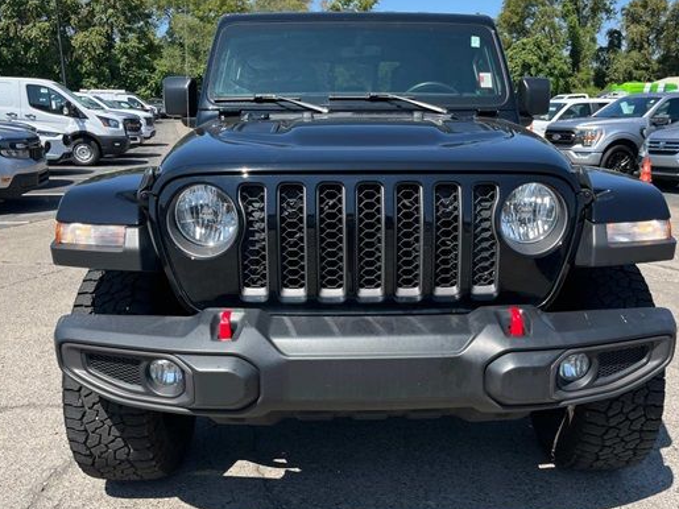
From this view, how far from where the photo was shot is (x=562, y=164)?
2.52 m

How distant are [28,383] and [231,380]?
236 cm

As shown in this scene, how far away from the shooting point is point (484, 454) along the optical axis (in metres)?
3.29

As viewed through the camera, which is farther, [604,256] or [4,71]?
[4,71]

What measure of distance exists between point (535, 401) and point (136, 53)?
50.2 metres

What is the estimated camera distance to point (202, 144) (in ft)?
9.05

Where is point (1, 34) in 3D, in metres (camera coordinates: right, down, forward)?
(-19.16, -12.47, 44.18)

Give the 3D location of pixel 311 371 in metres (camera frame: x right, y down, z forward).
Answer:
(-0.08, 0.34, 2.26)

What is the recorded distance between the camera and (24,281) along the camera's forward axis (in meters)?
6.67

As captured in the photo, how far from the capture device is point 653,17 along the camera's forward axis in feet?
238

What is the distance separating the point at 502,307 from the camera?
2.44 m

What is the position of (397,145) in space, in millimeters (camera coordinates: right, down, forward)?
(194, -364, 2559)

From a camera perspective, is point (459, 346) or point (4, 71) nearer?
point (459, 346)

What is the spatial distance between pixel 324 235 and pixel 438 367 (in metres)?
0.55

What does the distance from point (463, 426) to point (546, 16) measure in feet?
263

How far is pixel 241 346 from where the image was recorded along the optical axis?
7.50 ft

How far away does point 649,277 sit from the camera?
21.8ft

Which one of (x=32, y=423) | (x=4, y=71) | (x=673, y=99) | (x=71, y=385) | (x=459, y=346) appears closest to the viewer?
(x=459, y=346)

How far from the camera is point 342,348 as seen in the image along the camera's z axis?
7.44 ft

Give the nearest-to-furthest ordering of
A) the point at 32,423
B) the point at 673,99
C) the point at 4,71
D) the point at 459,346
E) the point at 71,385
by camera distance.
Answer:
the point at 459,346, the point at 71,385, the point at 32,423, the point at 673,99, the point at 4,71

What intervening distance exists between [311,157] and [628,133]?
42.1 ft

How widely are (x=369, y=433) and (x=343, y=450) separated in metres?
0.22

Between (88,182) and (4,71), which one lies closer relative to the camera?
(88,182)
